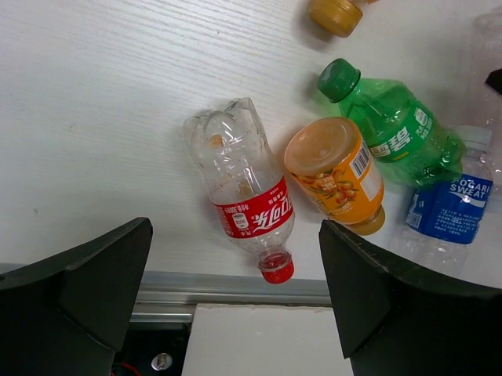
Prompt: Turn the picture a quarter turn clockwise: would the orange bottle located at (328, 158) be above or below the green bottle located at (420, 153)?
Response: above

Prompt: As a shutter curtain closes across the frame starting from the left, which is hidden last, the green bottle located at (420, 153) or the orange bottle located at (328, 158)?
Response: the green bottle

